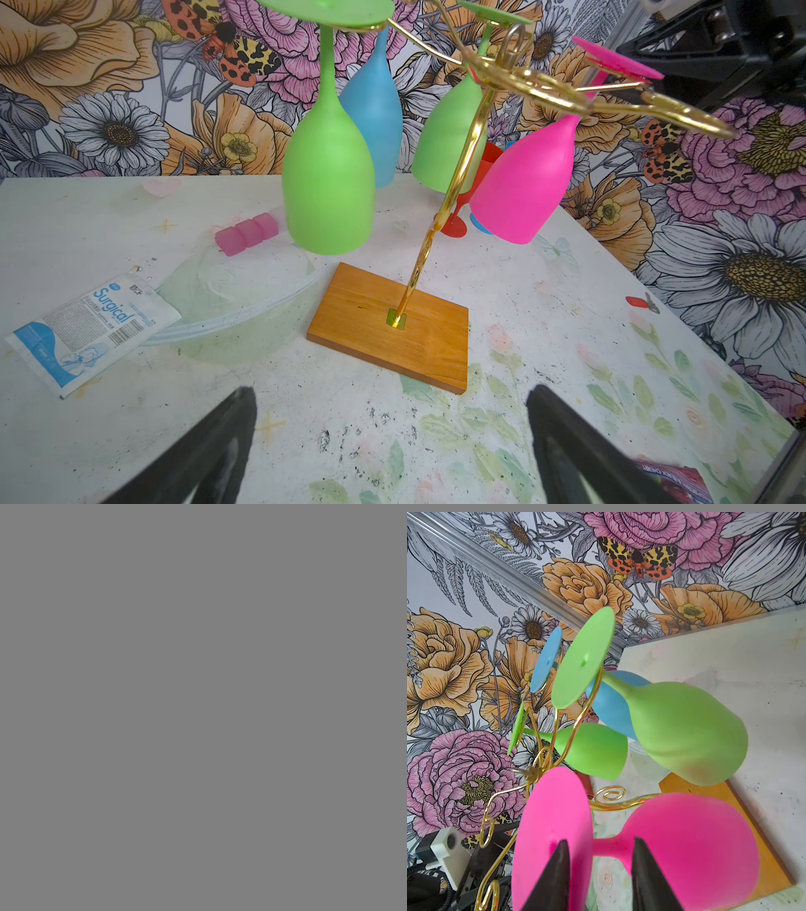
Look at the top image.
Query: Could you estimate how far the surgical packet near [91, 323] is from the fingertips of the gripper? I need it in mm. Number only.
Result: 405
